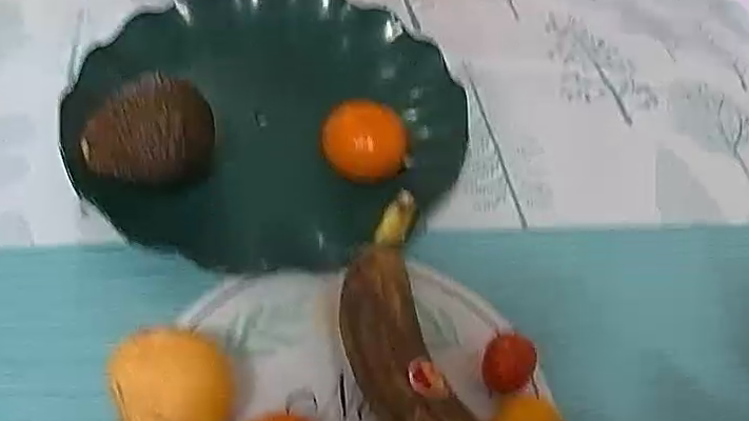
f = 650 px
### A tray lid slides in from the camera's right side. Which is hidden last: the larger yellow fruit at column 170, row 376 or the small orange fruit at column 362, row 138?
the larger yellow fruit

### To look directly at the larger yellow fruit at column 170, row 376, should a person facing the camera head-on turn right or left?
right

